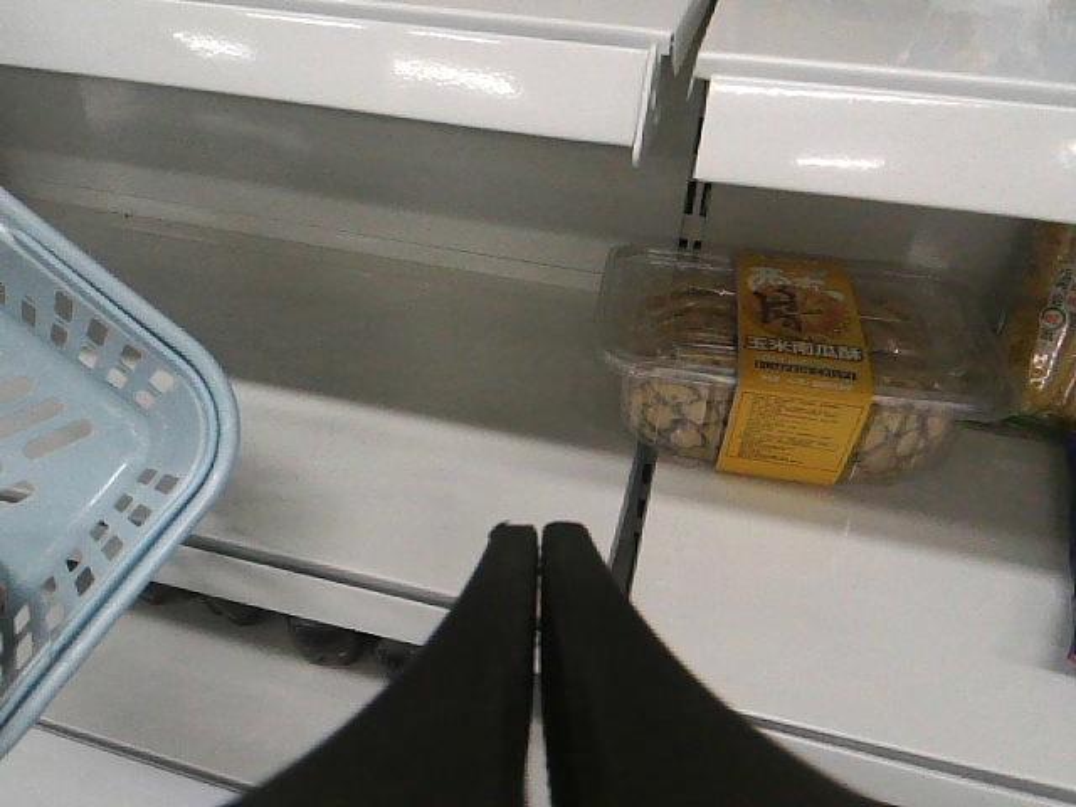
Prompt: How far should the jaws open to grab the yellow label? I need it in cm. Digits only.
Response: 7.1

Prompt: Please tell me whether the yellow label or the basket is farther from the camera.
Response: yellow label

